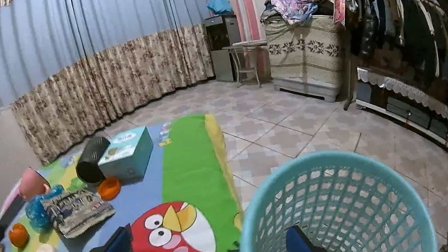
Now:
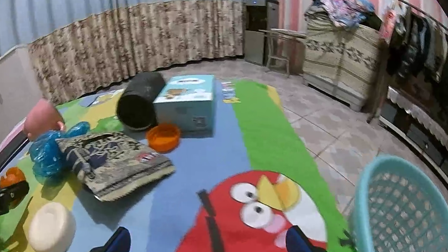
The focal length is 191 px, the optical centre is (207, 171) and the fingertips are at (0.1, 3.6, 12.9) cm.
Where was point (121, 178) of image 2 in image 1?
[78, 223]
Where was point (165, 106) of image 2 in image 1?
[105, 165]
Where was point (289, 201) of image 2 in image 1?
[186, 223]
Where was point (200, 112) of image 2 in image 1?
[128, 165]
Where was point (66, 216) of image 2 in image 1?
[53, 251]
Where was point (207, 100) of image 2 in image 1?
[131, 155]
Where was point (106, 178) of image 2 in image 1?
[70, 224]
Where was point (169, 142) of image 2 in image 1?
[112, 192]
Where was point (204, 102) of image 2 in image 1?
[129, 157]
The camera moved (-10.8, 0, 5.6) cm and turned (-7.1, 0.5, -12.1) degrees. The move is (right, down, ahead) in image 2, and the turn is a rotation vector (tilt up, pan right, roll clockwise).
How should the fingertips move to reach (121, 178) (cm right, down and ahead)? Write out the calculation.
Match in image 1: (78, 223)
Lens distortion: too large to triangulate
Depth ≈ 15.3 cm
Right of the camera ≈ -7.5 cm
Down from the camera ≈ 0.6 cm
From the fingertips = (right, down, depth) − fingertips = (-7.5, 0.6, 15.3) − (0.1, 3.6, 12.9) = (-7.6, -3.0, 2.4) cm
Is that point where the fingertips would close? no
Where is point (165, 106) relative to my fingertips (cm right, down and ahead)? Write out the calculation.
Match in image 1: (105, 165)
Lens distortion: too large to triangulate
Depth ≈ 21.3 cm
Right of the camera ≈ -5.0 cm
Down from the camera ≈ -7.7 cm
From the fingertips = (right, down, depth) − fingertips = (-5.0, -7.7, 21.3) − (0.1, 3.6, 12.9) = (-5.1, -11.3, 8.4) cm
Is that point where the fingertips would close? no
